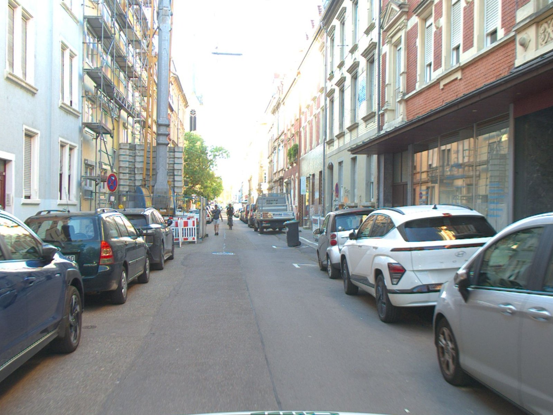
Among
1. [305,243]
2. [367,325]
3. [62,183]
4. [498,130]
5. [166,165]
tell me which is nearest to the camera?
[367,325]

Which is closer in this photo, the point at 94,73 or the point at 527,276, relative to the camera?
the point at 527,276

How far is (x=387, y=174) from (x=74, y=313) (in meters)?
16.6

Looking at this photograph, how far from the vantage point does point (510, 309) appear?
13.3 feet

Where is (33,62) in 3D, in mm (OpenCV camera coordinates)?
(-7571, -4282, 17176)

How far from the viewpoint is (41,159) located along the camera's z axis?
17.9m

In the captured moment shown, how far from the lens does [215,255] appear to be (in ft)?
57.0

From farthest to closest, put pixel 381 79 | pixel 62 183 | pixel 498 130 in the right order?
pixel 381 79, pixel 62 183, pixel 498 130

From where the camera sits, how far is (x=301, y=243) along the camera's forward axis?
24.3 meters

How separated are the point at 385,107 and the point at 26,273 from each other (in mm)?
17632

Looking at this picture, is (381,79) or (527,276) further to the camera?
(381,79)

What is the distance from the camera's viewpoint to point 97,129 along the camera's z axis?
23.9m

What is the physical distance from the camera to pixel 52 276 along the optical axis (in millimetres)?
5207

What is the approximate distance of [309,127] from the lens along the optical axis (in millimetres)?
41739

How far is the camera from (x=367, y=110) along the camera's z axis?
78.5 ft

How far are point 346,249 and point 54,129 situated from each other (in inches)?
488

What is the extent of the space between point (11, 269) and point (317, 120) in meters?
34.2

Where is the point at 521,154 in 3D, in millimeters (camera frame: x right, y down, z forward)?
(4813, -1000, 11059)

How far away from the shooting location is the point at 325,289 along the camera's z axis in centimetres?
1088

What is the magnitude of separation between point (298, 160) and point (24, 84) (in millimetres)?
31916

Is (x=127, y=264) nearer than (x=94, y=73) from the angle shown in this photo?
Yes

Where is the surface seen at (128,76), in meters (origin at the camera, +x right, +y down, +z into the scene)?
(-7.34, -6.19, 27.50)

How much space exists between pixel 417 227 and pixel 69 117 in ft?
53.7
